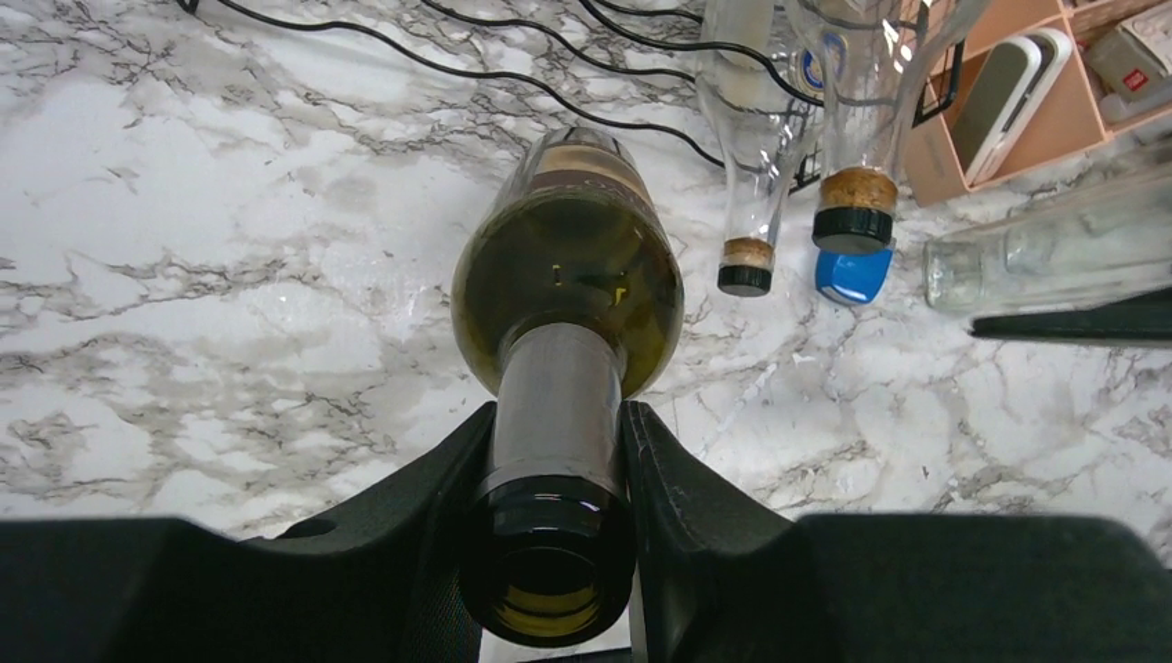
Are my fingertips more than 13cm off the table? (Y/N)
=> Y
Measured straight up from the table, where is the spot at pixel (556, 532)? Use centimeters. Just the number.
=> 25.8
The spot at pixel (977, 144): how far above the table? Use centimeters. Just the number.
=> 4.8
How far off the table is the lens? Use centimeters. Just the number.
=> 35.5
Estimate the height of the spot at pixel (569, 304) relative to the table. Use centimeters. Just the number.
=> 20.2
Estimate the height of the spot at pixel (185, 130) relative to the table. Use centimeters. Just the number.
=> 0.0
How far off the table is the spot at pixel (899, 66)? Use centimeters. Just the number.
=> 17.0
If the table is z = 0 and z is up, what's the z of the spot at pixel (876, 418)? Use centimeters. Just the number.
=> 0.0
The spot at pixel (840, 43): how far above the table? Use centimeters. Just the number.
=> 15.8
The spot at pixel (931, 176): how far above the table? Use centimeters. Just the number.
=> 1.9
